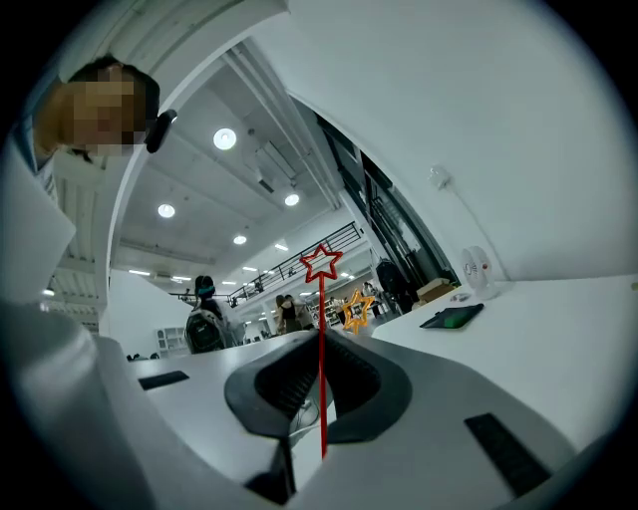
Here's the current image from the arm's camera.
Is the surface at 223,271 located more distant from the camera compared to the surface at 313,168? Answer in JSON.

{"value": true}

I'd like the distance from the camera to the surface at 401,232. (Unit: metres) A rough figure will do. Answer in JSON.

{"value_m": 2.4}

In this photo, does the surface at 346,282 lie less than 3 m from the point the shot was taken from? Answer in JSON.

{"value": false}

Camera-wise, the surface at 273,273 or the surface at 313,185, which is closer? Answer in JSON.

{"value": "surface at 313,185"}

